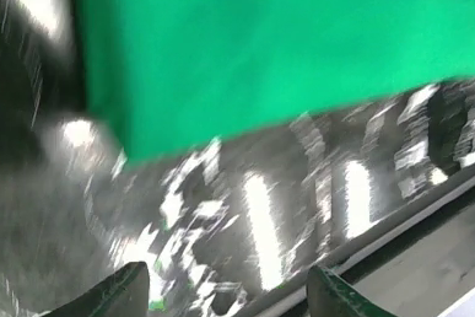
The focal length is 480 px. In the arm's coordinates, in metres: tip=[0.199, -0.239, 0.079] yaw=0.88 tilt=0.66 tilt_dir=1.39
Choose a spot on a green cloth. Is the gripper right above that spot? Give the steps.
Green cloth: at (227, 26)
Going straight down, the gripper lands at: (136, 188)
Error right in the picture ≈ 0.023 m
Error up in the picture ≈ 0.066 m
Picture right, in the arm's axes = (cos(yaw), sin(yaw)) = (cos(0.88), sin(0.88)) = (0.637, 0.771)
Picture up, in the arm's axes = (-sin(yaw), cos(yaw)) = (-0.771, 0.637)
Move = error right × picture right + error up × picture up = 0.023 × (0.637, 0.771) + 0.066 × (-0.771, 0.637) = (-0.036, 0.060) m
Target = tip + move = (0.199, -0.239) + (-0.036, 0.060) = (0.163, -0.179) m
Distance to move = √((-0.036)² + 0.060²) = 0.070 m
Lined up (within 0.02 m)? 0.070 ≥ 0.02, so no
